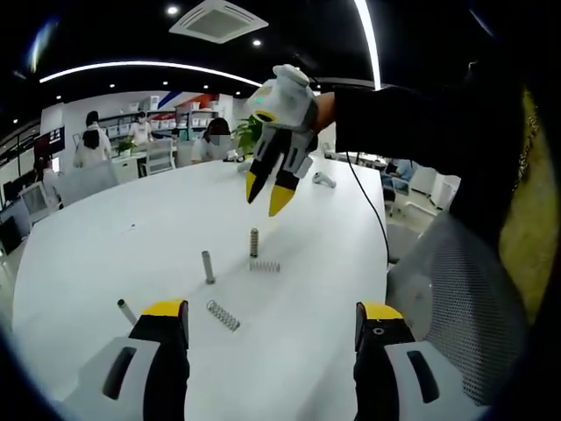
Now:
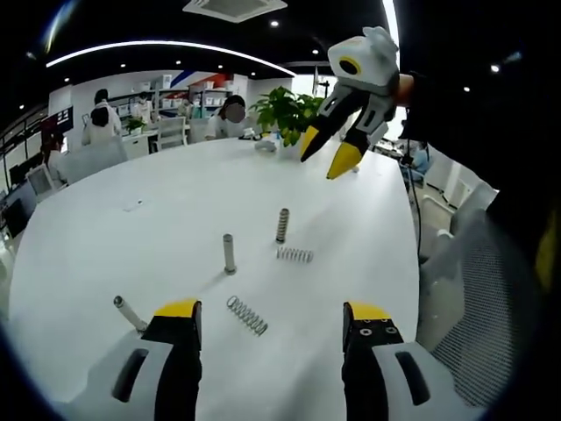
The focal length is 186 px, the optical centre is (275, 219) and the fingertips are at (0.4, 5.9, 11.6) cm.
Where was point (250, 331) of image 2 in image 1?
[226, 328]
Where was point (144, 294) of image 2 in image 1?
[139, 299]
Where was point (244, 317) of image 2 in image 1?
[221, 317]
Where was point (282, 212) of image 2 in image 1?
[253, 231]
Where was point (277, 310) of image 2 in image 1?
[251, 311]
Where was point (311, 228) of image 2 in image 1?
[282, 243]
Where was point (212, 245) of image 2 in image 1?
[195, 260]
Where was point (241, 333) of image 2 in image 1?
[220, 330]
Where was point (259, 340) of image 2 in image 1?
[233, 335]
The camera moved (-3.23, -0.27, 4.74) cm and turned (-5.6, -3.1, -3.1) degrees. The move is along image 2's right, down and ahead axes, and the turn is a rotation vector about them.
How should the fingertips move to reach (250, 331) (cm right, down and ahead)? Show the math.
Same point in image 1: (226, 328)
Lens distortion: too large to triangulate
Estimated depth ≈ 16.7 cm
Right of the camera ≈ -2.6 cm
Down from the camera ≈ 11.8 cm
Offset = (right, down, depth) − fingertips = (-2.6, 11.8, 16.7) − (0.4, 5.9, 11.6) = (-3.0, 5.9, 5.1) cm
Would closing now pinch that exact spot? no
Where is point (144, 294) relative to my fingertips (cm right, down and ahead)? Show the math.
Same point in image 1: (139, 299)
Lens distortion: too large to triangulate
Estimated depth ≈ 17.8 cm
Right of the camera ≈ -16.6 cm
Down from the camera ≈ 9.5 cm
Offset = (right, down, depth) − fingertips = (-16.6, 9.5, 17.8) − (0.4, 5.9, 11.6) = (-17.0, 3.6, 6.2) cm
Would closing now pinch that exact spot? no
